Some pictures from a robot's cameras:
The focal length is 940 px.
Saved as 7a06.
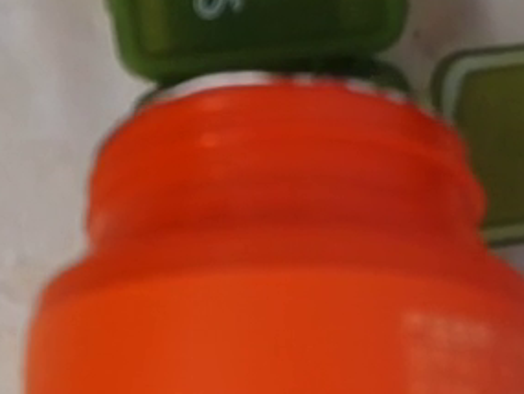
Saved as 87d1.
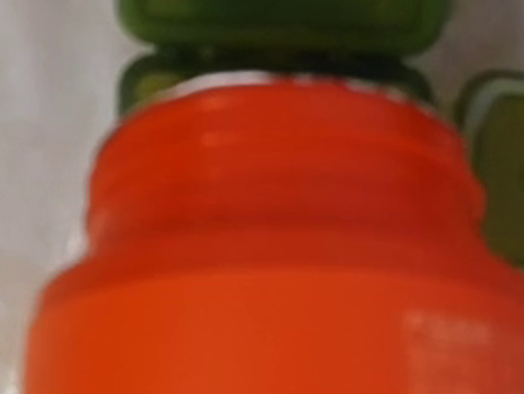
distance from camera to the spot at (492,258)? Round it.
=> 8 centimeters.
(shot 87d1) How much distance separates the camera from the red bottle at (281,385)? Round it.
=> 7 centimeters.
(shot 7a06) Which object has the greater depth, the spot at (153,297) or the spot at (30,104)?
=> The spot at (30,104).
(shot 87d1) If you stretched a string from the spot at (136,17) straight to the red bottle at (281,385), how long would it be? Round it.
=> 6 centimeters.
